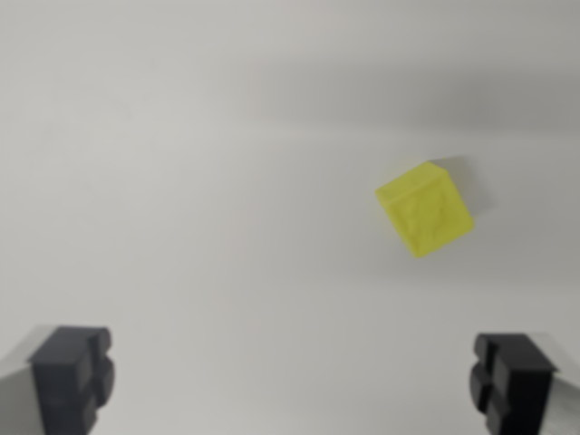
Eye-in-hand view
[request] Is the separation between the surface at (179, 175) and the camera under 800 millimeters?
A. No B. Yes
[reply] B
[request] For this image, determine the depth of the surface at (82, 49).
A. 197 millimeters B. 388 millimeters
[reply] B
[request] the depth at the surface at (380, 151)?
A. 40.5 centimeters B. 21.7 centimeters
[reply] A
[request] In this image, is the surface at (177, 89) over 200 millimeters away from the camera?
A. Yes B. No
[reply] A
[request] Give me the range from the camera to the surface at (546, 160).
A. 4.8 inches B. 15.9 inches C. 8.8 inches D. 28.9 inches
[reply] B
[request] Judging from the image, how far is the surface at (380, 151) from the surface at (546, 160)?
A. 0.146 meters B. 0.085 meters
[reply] A
